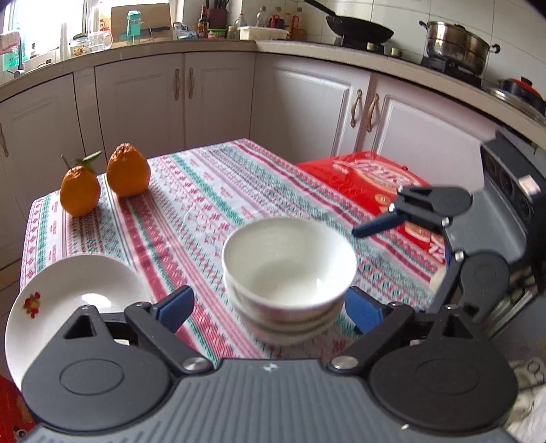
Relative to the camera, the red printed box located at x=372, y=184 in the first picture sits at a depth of 55.2 centimetres.
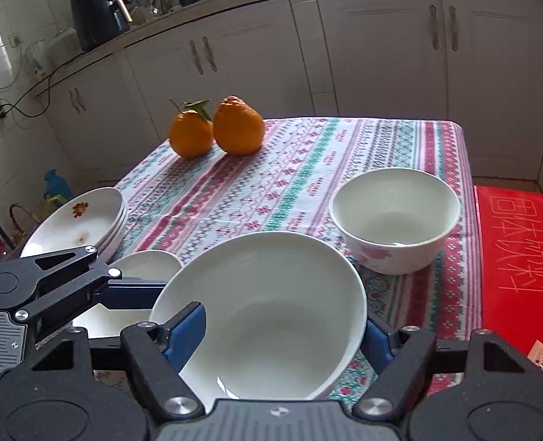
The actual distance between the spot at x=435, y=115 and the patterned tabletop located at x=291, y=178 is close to 79.3 centimetres.
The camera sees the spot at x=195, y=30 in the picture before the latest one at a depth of 110.5 centimetres.
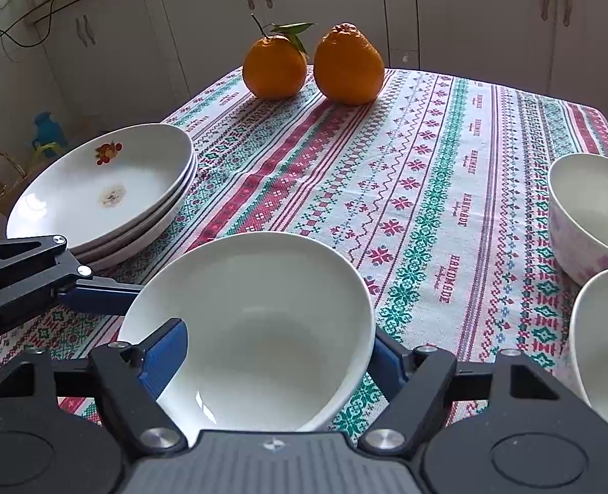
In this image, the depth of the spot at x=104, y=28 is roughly 118.2 centimetres.
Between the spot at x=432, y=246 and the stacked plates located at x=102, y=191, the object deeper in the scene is the stacked plates located at x=102, y=191.
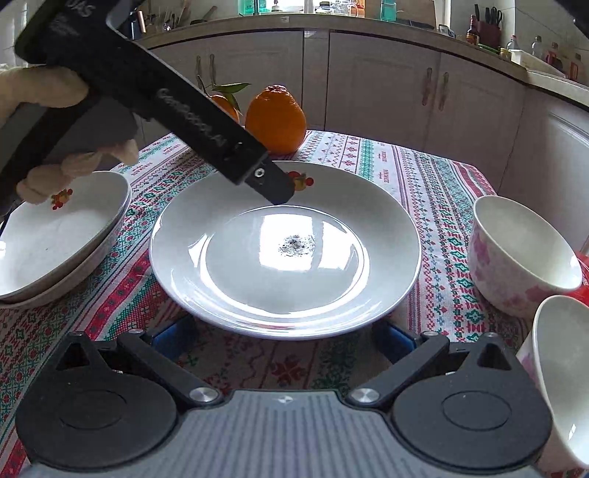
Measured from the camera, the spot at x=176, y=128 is 9.8 centimetres away.
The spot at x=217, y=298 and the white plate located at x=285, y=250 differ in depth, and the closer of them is the spot at x=217, y=298.
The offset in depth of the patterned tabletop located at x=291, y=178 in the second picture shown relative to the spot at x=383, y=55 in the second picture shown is -47.2 centimetres.
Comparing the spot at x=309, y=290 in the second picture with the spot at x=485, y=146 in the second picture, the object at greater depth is the spot at x=485, y=146 in the second picture.
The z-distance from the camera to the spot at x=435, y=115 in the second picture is 95.6 centimetres.
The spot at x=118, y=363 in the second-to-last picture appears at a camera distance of 8.3 centimetres.
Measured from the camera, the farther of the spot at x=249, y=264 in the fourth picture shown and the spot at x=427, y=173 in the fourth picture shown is the spot at x=427, y=173 in the fourth picture shown.
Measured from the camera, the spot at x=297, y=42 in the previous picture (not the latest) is 41.0 centimetres away.
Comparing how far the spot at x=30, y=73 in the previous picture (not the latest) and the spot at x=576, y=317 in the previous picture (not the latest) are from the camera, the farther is the spot at x=30, y=73 in the previous picture (not the latest).
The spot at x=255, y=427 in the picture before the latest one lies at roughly 14.1 centimetres from the camera.
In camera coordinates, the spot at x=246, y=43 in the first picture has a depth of 93.1 centimetres.
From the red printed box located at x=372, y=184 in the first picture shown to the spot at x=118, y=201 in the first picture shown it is 53.2 centimetres.
